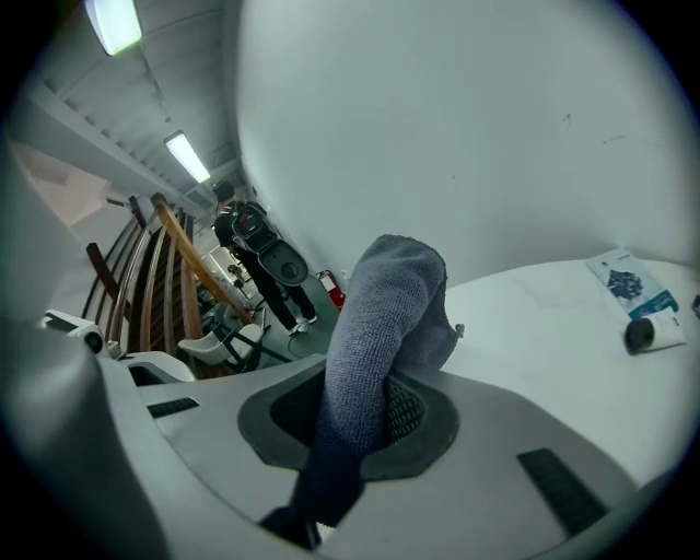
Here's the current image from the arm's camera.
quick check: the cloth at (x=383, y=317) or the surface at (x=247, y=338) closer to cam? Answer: the cloth at (x=383, y=317)
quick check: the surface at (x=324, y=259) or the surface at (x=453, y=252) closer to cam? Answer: the surface at (x=453, y=252)
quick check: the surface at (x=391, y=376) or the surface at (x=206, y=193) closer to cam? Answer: the surface at (x=391, y=376)
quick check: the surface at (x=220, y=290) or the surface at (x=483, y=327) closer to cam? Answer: the surface at (x=483, y=327)
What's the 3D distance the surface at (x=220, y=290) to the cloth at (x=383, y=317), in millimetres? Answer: roughly 2519 mm
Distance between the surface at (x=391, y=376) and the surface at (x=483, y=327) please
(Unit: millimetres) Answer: roughly 181 mm
